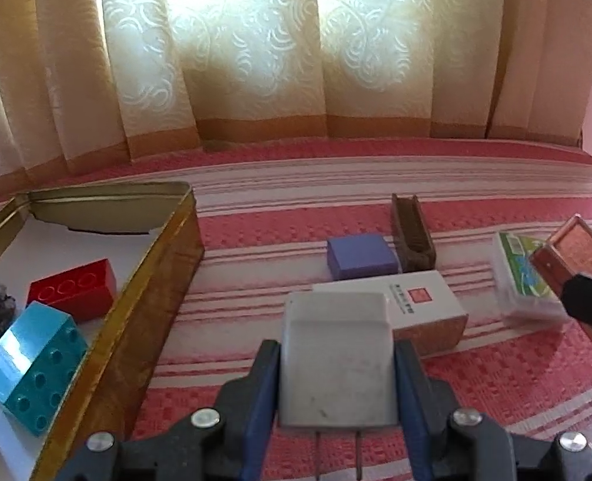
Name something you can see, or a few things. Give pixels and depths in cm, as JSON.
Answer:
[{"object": "white plastic plug adapter", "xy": [338, 363], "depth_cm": 10.5}, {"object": "gold rectangular tin", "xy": [159, 292], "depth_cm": 18.8}, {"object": "red-striped bed", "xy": [552, 386], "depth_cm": 15.0}]

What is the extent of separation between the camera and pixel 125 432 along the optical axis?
14.0 centimetres

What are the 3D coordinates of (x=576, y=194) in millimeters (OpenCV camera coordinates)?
(353, -64, 352)

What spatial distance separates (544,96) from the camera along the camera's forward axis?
1.498ft

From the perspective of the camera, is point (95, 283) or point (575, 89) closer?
point (95, 283)

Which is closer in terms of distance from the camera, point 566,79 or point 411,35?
point 411,35

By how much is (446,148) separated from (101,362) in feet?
1.540

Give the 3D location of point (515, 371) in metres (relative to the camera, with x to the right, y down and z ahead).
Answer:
(0.122, 0.073, 0.164)

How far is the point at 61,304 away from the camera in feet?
0.594

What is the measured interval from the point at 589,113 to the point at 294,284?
0.740 m

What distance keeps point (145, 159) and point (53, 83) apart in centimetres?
16.4

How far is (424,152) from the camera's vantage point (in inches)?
17.28

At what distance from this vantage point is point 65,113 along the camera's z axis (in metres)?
0.358

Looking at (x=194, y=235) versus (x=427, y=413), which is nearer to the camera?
(x=427, y=413)

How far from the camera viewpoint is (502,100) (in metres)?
0.456

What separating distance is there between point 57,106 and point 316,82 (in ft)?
1.064

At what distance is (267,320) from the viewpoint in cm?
20.8

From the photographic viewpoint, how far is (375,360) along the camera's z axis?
0.105m
